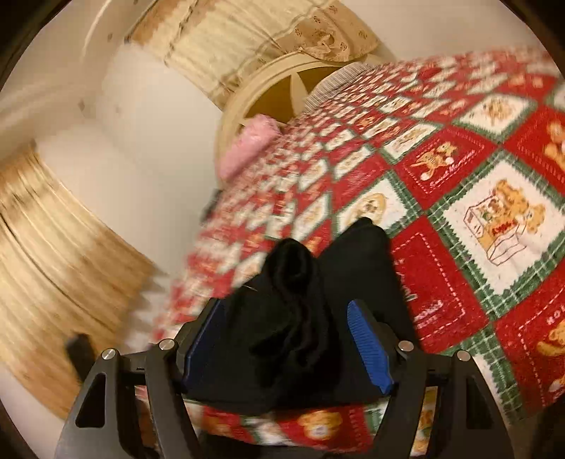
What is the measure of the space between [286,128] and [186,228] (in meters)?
1.455

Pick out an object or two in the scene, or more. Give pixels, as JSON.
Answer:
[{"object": "pants", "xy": [293, 317]}]

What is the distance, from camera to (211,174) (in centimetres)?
210.1

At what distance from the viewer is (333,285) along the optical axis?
0.177 metres

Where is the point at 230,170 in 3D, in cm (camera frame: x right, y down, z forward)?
(-41.0, -56.0, 159.3)

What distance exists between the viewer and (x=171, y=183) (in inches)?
86.28

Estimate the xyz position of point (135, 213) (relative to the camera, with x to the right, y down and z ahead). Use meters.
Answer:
(-1.436, -0.278, 1.748)

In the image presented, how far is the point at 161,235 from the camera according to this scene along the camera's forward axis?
6.215ft

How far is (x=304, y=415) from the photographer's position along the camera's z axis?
0.142 meters

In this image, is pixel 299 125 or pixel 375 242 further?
pixel 299 125

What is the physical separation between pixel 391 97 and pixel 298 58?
1385 mm

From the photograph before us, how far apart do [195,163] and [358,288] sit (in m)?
2.298

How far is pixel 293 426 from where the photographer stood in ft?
0.462

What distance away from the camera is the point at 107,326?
3.477 feet

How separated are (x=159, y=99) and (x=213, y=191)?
1.216 metres

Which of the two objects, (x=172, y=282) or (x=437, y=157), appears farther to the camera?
(x=172, y=282)

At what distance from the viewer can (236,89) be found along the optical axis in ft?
5.063

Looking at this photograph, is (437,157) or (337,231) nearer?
(437,157)
